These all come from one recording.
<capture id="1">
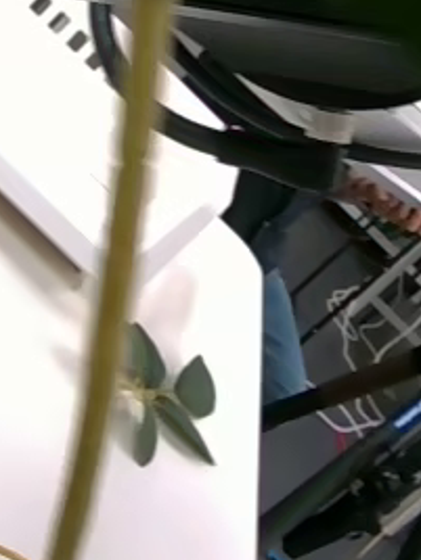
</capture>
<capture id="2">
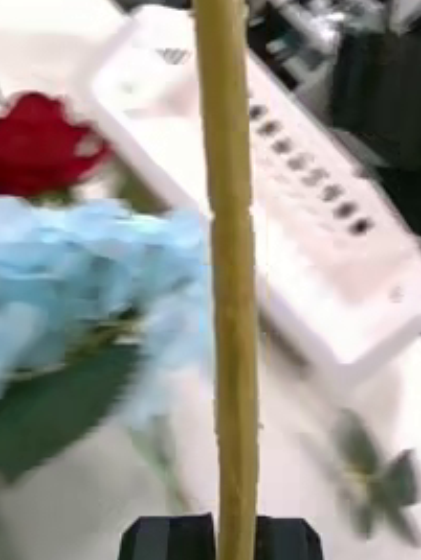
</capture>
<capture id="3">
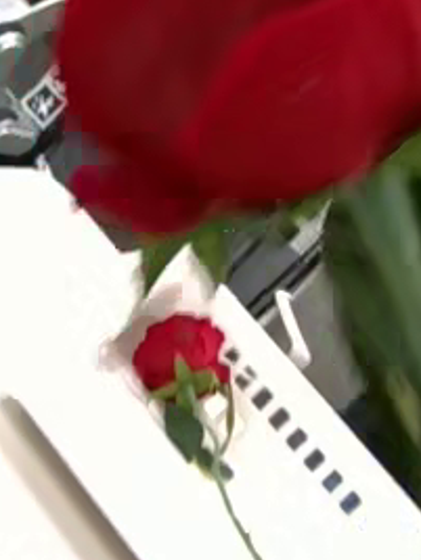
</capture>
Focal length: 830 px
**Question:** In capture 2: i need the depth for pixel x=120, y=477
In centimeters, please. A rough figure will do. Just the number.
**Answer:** 46

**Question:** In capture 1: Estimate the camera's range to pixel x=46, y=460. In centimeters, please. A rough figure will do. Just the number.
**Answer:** 45

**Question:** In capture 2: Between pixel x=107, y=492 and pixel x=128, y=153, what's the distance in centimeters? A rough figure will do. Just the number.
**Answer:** 33

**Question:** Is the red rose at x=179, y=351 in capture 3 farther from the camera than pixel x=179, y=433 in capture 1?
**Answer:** Yes.

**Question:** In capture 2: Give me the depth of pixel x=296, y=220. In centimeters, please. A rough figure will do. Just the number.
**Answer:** 93

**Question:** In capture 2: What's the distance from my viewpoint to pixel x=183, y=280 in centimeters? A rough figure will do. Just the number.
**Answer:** 43

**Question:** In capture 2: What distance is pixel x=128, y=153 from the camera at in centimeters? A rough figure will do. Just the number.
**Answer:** 70

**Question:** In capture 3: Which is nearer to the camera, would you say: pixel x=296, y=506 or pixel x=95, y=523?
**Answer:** pixel x=95, y=523

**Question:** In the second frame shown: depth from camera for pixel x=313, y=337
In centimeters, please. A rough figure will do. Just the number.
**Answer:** 69

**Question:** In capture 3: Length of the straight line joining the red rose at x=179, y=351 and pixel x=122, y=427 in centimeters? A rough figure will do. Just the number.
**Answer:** 9

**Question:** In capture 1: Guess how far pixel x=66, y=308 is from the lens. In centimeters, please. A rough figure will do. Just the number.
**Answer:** 57

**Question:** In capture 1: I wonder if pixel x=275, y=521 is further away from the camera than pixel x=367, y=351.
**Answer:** No.

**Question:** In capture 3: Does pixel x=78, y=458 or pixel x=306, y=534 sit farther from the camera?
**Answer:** pixel x=306, y=534

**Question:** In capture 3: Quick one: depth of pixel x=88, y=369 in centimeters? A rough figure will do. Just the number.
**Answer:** 75

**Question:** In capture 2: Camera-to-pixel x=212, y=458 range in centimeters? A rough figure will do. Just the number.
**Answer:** 54

